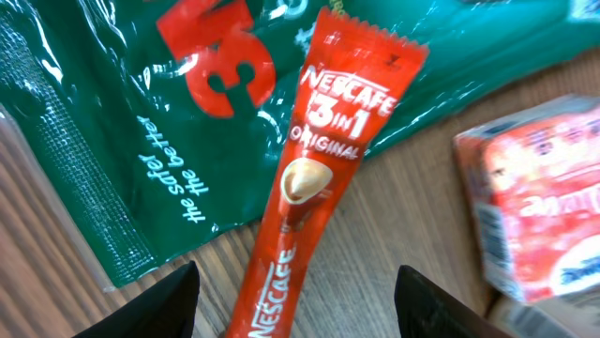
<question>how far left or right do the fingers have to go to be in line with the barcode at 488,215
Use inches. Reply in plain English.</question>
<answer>I need to move sideways to line up with the barcode at 488,215, and the move is 3.0 in to the right.</answer>
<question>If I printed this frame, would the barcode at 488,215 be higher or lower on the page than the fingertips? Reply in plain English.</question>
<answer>In the frame, the barcode at 488,215 appears higher than the fingertips.</answer>
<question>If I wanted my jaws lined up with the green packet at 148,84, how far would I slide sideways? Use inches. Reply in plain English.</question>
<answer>Measured left/right from the fingertips, the green packet at 148,84 sits 1.9 in to the left.</answer>
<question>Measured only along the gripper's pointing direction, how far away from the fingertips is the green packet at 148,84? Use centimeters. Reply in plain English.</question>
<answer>The axial distance from the jaws to the green packet at 148,84 is 2.9 cm.</answer>
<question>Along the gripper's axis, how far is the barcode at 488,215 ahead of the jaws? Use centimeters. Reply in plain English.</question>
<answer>Only counting the approach direction, the barcode at 488,215 is forward of the fingertip plane by 3.2 cm.</answer>
